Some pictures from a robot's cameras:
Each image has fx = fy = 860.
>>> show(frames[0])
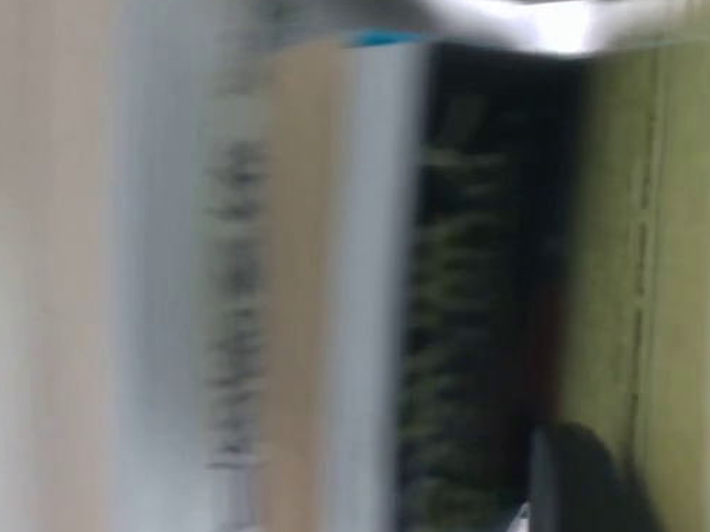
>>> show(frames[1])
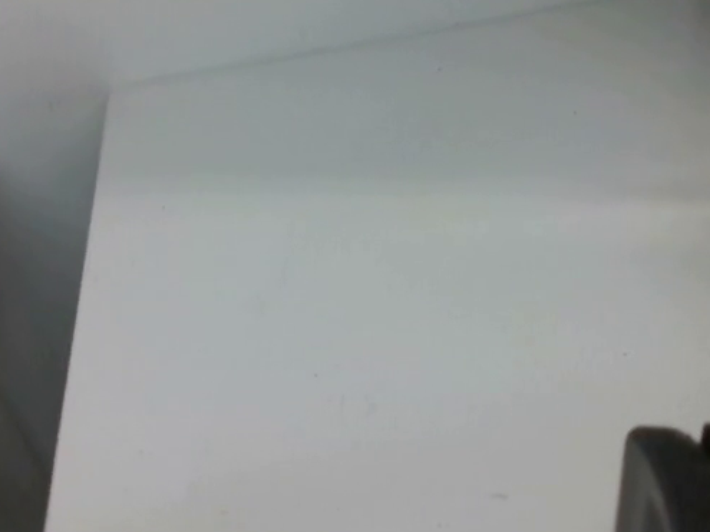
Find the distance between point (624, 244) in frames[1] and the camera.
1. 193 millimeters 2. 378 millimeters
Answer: 2
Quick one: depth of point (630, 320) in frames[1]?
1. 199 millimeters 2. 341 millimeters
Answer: 2
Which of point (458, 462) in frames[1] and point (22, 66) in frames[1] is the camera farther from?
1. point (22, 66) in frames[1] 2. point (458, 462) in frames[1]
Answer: 1
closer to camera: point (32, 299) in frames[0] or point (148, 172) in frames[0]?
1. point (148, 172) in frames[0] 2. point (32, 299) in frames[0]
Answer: 1
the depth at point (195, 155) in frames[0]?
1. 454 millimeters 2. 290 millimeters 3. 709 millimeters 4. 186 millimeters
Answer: 4
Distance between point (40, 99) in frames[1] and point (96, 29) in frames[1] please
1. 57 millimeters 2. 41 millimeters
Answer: 1
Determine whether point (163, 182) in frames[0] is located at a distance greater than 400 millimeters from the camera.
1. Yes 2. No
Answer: 2
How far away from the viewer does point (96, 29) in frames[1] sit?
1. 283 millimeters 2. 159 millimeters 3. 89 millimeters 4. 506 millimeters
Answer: 4
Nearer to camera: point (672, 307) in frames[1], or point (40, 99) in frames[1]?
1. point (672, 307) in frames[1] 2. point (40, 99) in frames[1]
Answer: 1
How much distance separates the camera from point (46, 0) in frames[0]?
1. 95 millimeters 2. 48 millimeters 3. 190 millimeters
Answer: 3
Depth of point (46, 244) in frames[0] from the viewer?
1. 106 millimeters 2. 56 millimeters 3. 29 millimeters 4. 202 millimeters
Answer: 4
